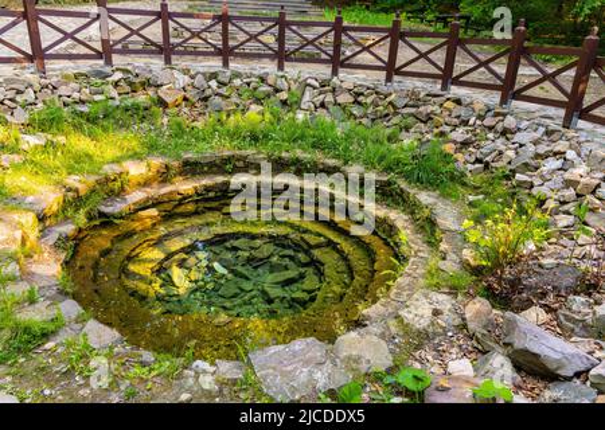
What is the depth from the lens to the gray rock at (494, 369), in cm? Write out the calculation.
Edge pixels: (474, 365), (520, 379)
Actual size across the line of sight ≈ 38.1 cm
Size in pixels = √((520 - 474)² + (379 - 365)²) = 48 px
Focal length ≈ 460 px
Depth = focal length · actual size / size in pixels = 460 · 38.1 / 48 = 365.1 cm
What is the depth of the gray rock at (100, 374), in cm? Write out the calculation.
Edge pixels: (100, 355), (100, 389)
Actual size across the line of sight ≈ 27.0 cm
Size in pixels = 389 - 355 = 34 px
Depth = focal length · actual size / size in pixels = 460 · 27.0 / 34 = 365.3 cm
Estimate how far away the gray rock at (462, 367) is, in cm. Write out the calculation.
Edge pixels: (446, 366), (473, 368)
Actual size across the line of sight ≈ 22.4 cm
Size in pixels = √((473 - 446)² + (368 - 366)²) = 27 px
Depth = focal length · actual size / size in pixels = 460 · 22.4 / 27 = 381.6 cm
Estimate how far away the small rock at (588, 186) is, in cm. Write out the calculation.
Edge pixels: (576, 185), (599, 185)
Actual size across the line of sight ≈ 31.6 cm
Size in pixels = 599 - 576 = 23 px
Depth = focal length · actual size / size in pixels = 460 · 31.6 / 23 = 632.0 cm
